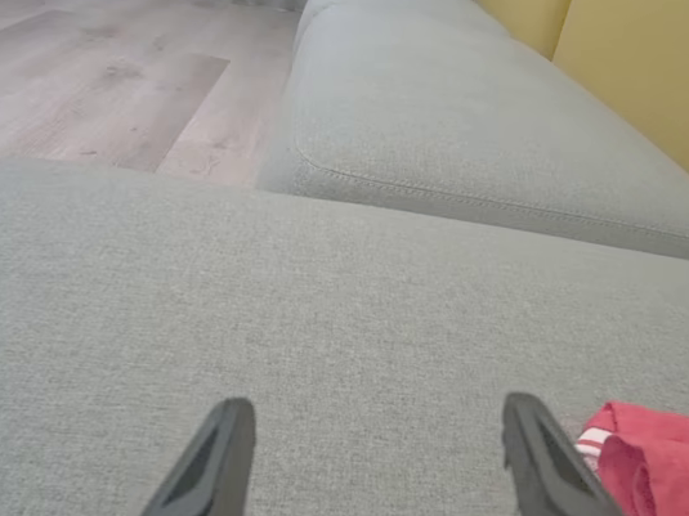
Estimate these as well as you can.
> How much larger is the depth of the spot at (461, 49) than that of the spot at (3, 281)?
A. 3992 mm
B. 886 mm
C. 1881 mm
B.
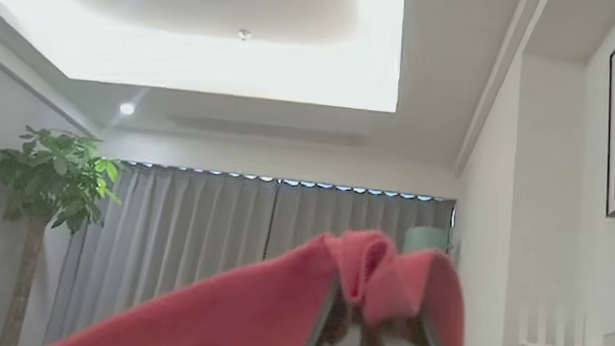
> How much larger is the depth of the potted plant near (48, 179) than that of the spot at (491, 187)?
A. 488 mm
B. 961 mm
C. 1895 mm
B.
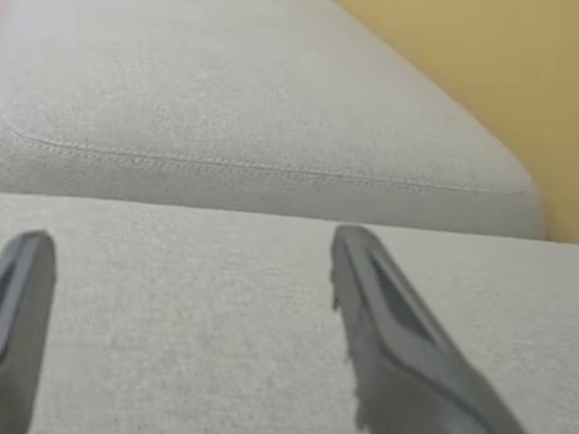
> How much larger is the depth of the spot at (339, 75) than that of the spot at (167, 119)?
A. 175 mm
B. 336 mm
A.
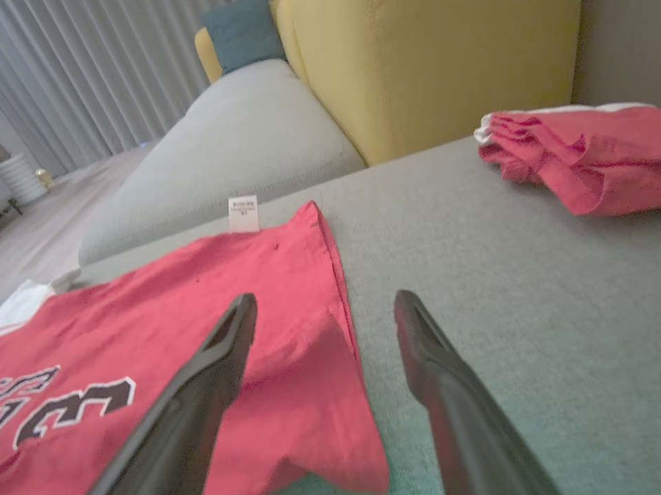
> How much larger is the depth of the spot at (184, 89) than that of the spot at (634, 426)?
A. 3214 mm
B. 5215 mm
A.
